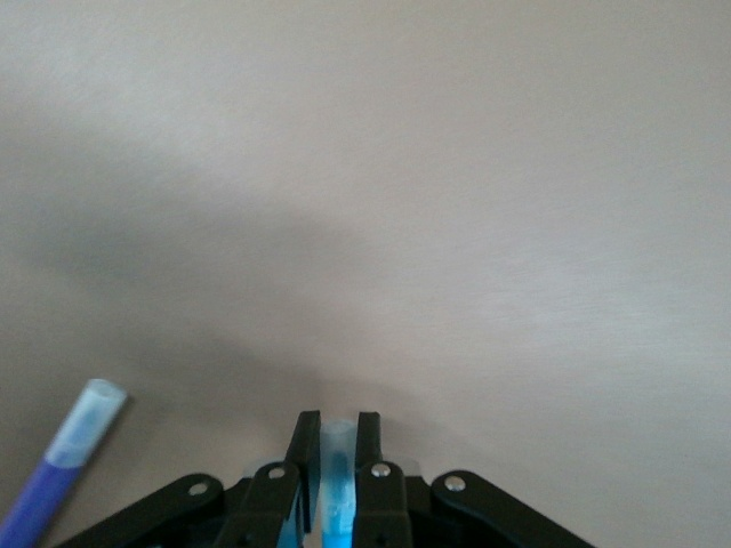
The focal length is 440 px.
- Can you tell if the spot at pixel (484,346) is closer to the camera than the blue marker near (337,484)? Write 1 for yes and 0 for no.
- 0
